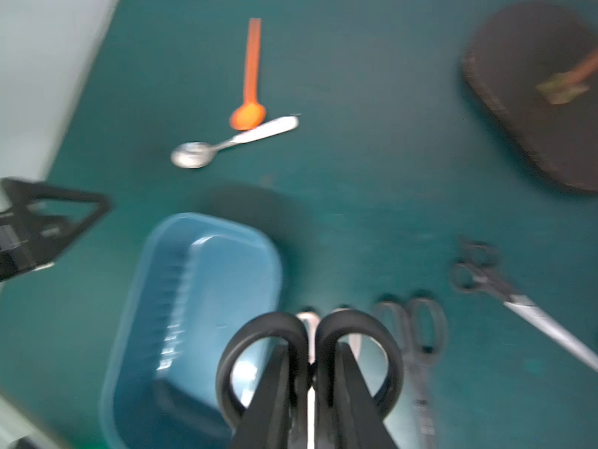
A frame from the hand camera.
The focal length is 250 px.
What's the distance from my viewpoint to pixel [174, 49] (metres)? 0.421 metres
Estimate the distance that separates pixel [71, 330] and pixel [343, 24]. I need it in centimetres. 57.9 centimetres
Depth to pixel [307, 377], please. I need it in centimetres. 8.5 centimetres
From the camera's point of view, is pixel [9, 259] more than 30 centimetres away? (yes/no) no
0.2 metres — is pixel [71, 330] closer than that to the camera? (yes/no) no
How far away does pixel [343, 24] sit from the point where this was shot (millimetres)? 360 millimetres
